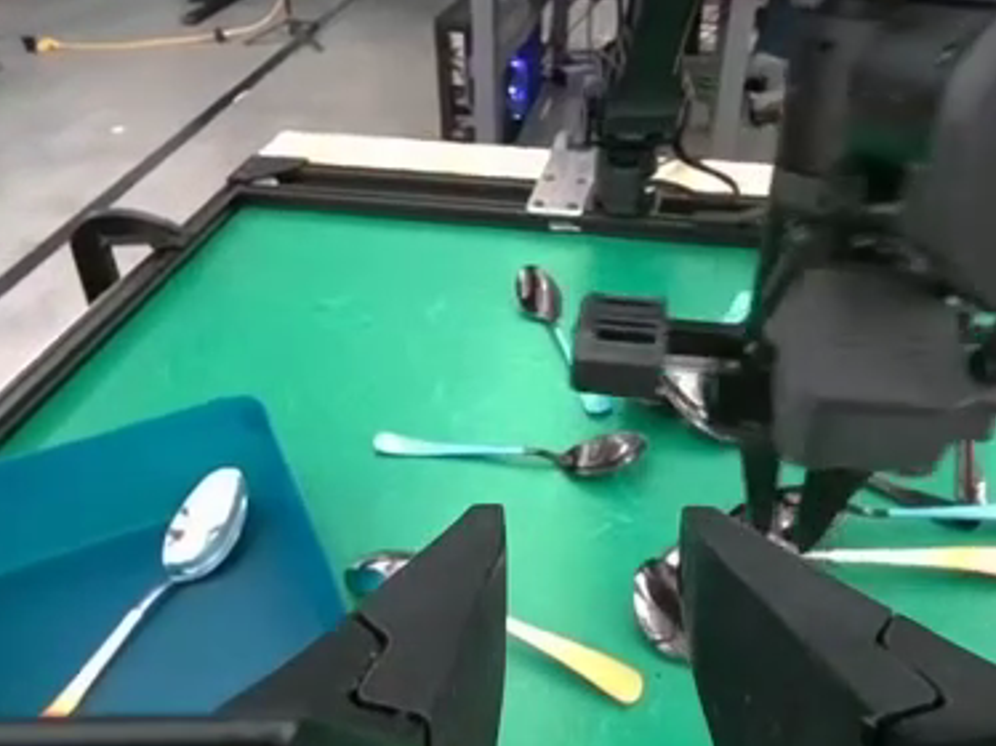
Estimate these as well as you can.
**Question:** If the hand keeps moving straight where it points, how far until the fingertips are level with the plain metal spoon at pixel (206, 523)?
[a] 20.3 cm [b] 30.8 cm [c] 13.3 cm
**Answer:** [b]

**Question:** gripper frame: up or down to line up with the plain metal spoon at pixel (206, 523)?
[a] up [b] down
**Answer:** [b]

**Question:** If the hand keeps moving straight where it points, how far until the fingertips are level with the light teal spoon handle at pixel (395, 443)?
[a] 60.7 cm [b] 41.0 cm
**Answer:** [b]

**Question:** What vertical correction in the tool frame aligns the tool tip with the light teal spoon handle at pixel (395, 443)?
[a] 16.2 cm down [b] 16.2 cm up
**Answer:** [a]

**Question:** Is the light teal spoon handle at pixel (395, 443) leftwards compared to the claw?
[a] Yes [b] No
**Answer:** [a]

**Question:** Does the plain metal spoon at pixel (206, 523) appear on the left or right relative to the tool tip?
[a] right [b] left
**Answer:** [b]

